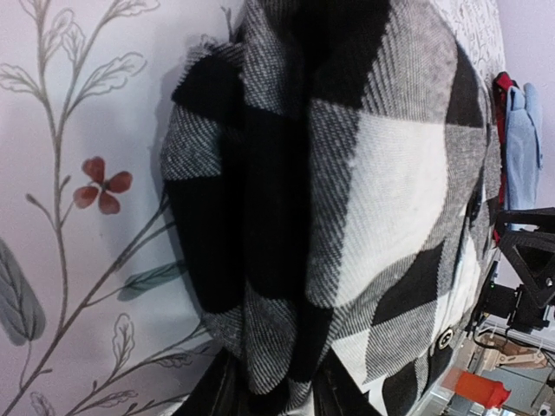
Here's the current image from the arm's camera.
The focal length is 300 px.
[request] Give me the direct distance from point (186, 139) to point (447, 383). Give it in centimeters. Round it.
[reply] 71 cm
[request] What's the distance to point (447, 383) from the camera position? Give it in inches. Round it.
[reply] 19 in
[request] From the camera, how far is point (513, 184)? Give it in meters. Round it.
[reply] 0.29 m
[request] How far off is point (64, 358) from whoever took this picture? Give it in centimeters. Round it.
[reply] 6 cm
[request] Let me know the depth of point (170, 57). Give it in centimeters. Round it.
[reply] 7 cm
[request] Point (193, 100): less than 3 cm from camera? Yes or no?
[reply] No
